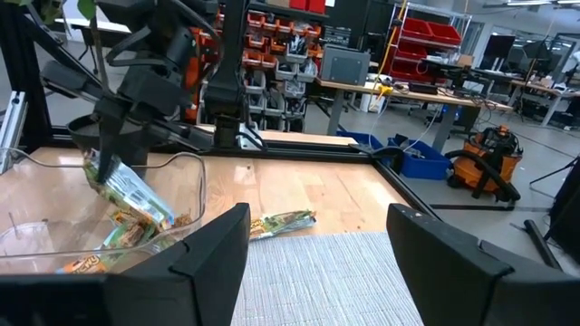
Operator: Camera view: the lone bar @ (283, 222) left or right of the gripper?
Robot: left
Operator: Tell me how far into the scene the lone bar @ (283, 222) sits, measured from the camera.
Robot: 44.8 cm
